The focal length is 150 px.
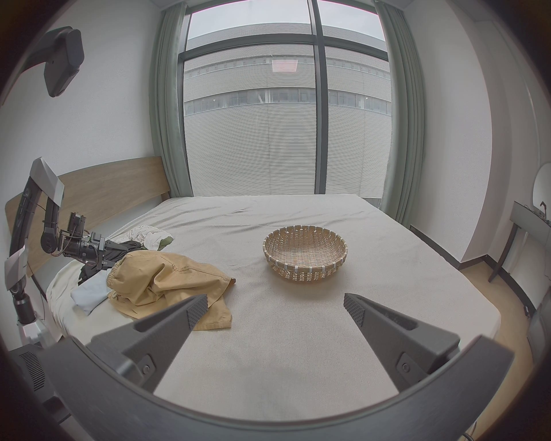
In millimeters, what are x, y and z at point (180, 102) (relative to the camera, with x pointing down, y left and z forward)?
(-1237, 993, 1134)

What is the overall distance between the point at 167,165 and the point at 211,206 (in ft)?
2.537

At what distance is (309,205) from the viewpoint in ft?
3.520

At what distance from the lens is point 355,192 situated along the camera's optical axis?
4.551 feet

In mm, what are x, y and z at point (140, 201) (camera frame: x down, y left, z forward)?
(-166, 1177, 1023)

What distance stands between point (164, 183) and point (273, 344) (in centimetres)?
172.3

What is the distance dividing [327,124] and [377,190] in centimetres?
83.7

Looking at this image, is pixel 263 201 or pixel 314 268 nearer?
pixel 314 268

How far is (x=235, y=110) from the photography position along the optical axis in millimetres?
1218

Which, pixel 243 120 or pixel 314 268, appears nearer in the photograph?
pixel 314 268

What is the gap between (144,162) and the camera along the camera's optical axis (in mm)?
1051

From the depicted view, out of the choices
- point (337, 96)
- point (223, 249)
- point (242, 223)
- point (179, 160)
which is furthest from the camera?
point (179, 160)

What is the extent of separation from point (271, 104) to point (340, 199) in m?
1.091

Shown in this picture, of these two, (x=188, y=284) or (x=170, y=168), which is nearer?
(x=188, y=284)

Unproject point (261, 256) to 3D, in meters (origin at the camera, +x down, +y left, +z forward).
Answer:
(0.130, 0.050, 0.541)

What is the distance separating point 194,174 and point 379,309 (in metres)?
1.767

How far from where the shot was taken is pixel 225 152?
137.7 centimetres

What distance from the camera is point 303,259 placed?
526mm

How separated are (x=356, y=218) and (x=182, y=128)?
5.815 ft

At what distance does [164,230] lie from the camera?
74.7 cm

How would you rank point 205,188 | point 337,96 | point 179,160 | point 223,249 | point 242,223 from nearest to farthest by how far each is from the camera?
point 223,249, point 242,223, point 337,96, point 179,160, point 205,188

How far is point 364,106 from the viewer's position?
3.444ft

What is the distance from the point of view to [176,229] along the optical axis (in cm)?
75.8
